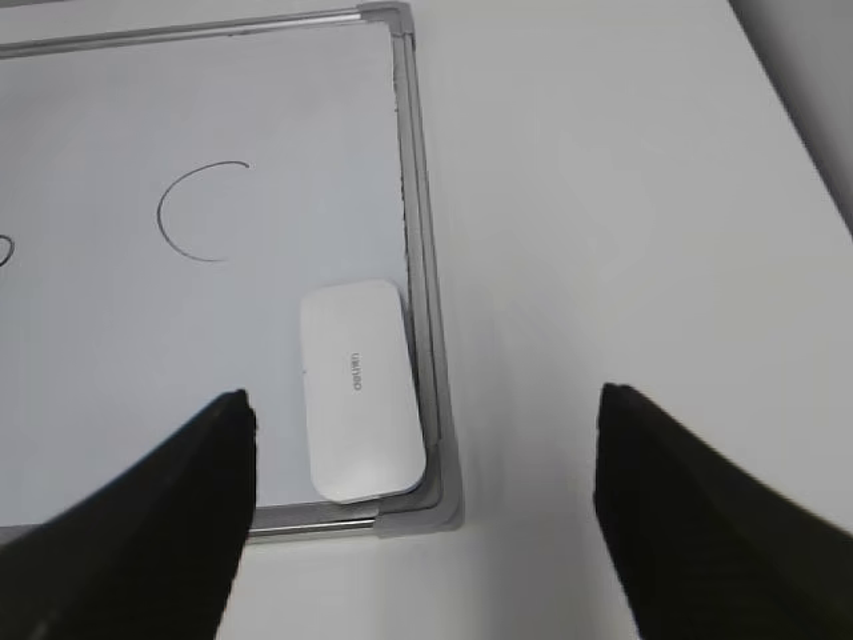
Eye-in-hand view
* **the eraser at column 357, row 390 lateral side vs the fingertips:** left
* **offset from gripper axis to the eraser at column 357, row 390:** left: 3.1 cm, down: 11.2 cm
